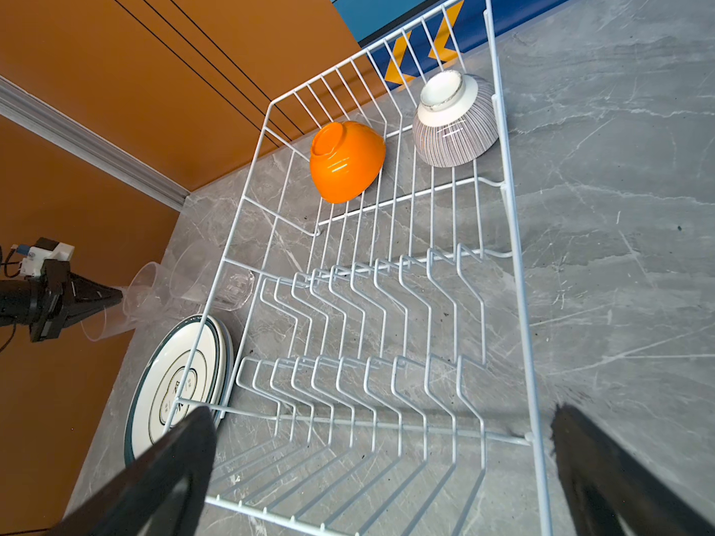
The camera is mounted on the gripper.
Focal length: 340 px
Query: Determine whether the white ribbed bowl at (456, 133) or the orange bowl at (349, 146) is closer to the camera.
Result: The white ribbed bowl.
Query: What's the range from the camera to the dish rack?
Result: 13.0 in.
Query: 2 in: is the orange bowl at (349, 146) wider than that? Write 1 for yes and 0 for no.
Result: 1
